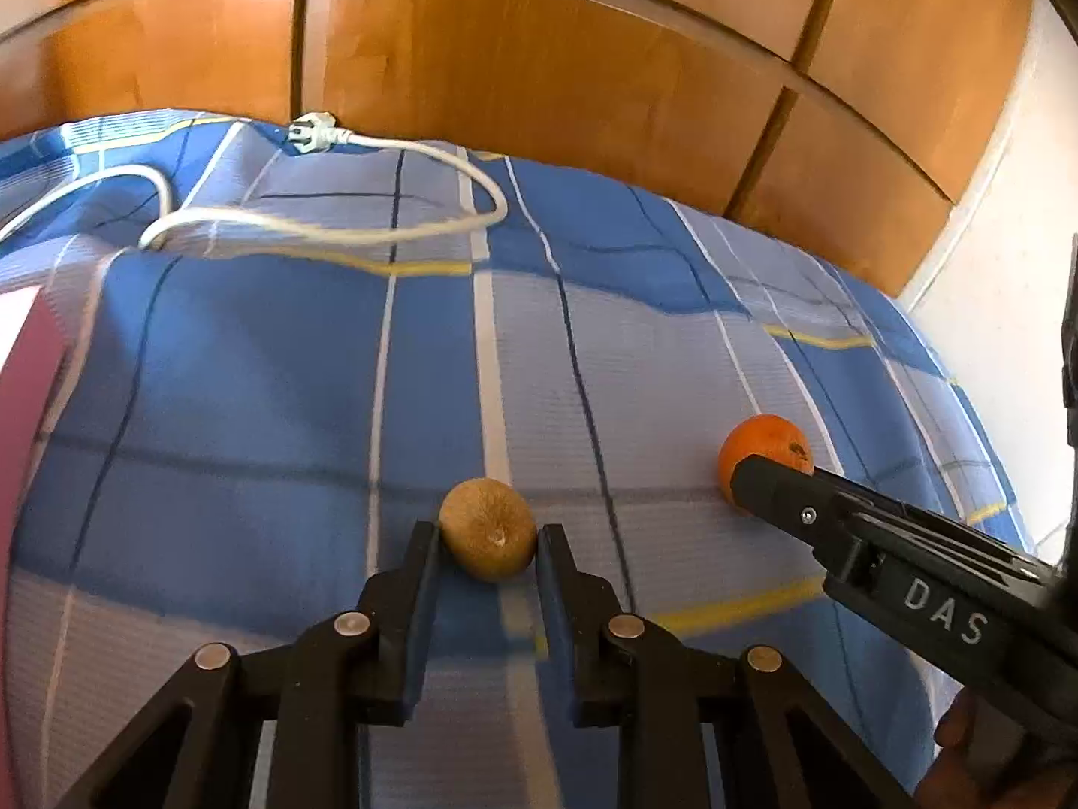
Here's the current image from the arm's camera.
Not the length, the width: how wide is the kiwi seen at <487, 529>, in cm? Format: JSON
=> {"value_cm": 2.3}
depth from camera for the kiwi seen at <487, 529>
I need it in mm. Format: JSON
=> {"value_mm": 109}
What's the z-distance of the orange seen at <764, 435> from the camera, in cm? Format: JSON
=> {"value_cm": 14.0}
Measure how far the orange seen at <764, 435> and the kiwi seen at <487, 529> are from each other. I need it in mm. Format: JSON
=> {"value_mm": 104}
